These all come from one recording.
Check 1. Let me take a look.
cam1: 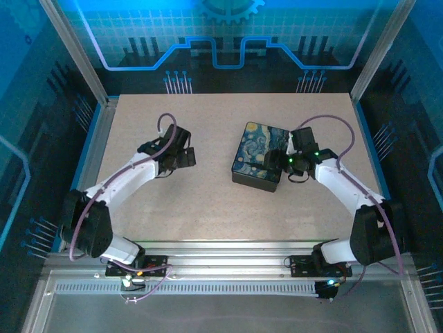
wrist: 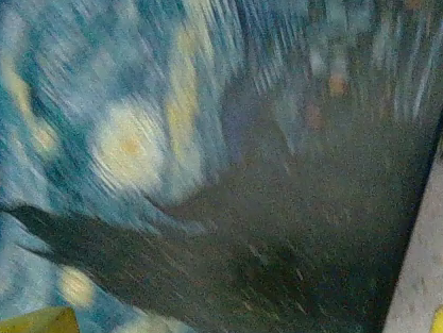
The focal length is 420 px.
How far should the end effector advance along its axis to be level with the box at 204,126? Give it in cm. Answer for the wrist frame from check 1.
I'd say 5.0 cm.

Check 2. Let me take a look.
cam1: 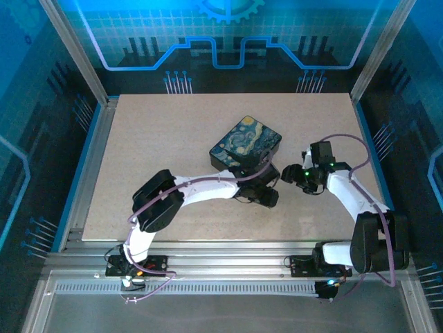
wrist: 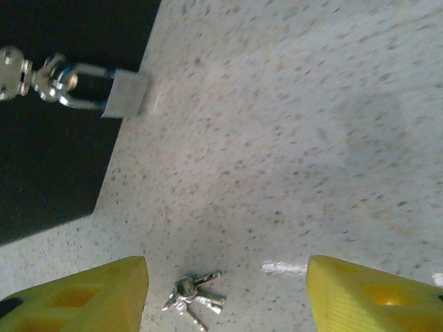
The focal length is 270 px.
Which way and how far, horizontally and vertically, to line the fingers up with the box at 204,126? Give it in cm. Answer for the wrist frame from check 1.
Shift 1.4 cm left and 2.9 cm up.

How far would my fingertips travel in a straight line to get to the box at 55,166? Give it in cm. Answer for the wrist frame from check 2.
approx 13.4 cm

